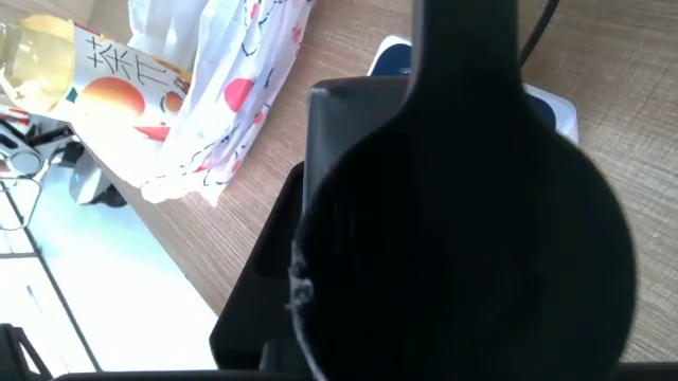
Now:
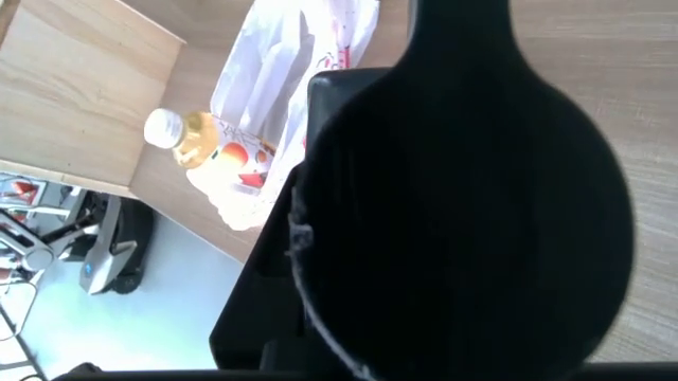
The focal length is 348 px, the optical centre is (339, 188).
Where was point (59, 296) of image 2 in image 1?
[59, 198]
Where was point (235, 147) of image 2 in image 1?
[119, 87]
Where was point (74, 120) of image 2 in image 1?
out of view
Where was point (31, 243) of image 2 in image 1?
[15, 145]
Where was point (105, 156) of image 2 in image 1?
hidden
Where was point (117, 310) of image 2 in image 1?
[108, 222]
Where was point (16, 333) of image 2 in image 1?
[24, 225]
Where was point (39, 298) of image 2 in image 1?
[43, 196]
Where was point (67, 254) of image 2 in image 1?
[59, 159]
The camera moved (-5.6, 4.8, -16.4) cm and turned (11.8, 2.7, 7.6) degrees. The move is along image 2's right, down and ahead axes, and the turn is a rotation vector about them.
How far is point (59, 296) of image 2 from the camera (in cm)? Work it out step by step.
Same point in image 1: (59, 198)
Lens distortion: small
With the camera's turn undone = (59, 198) rotated by (-11.8, -2.7, -7.6) degrees = (28, 315)
Shift in x = 28 - 59 = -31 px
Pixels from centre = 28 - 339 = -311 px
Depth = (focal length × move right - pixels from centre × move ahead) / shift = (348 × (-5.6) - (-311) × (-16.4)) / (-31) = (-1948.8 - 5100.4) / (-31) = -7049.2 / (-31) = 227.4 cm
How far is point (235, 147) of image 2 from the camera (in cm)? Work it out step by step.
Same point in image 1: (119, 87)
Lens distortion: small
With the camera's turn undone = (119, 87) rotated by (-11.8, -2.7, -7.6) degrees = (95, 190)
Shift in x = 95 - 235 = -140 px
Pixels from centre = 95 - 339 = -244 px
Depth = (focal length × move right - pixels from centre × move ahead) / shift = (348 × (-5.6) - (-244) × (-16.4)) / (-140) = (-1948.8 - 4001.6) / (-140) = -5950.4 / (-140) = 42.5 cm
